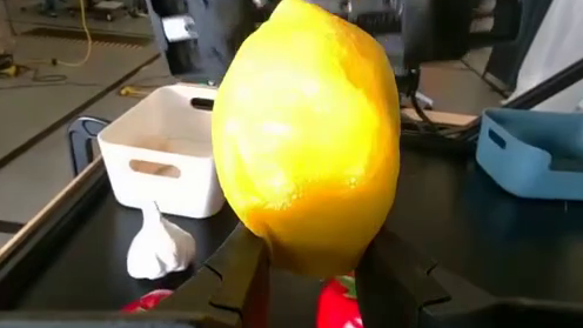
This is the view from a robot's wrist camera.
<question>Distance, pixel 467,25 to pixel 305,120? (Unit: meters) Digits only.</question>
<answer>0.148</answer>
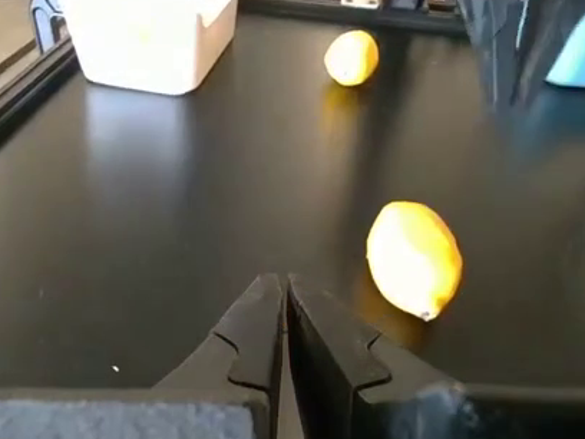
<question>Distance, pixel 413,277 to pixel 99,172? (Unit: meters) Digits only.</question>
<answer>0.248</answer>
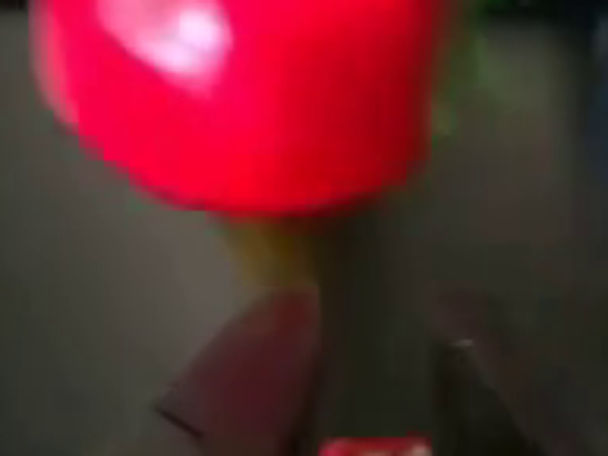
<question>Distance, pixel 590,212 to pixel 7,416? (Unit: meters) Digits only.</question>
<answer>0.242</answer>
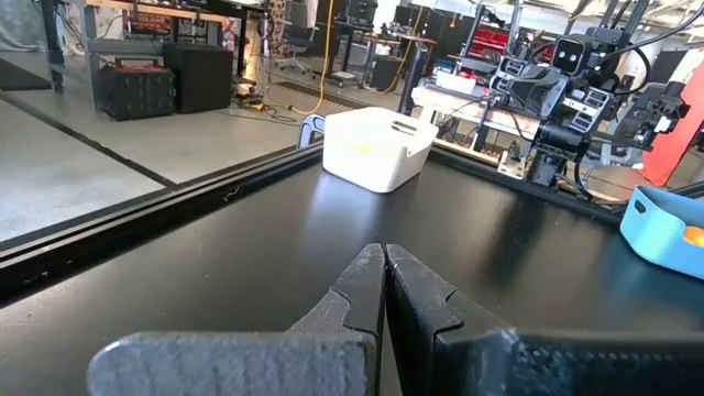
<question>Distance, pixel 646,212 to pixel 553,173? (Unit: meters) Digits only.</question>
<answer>0.172</answer>
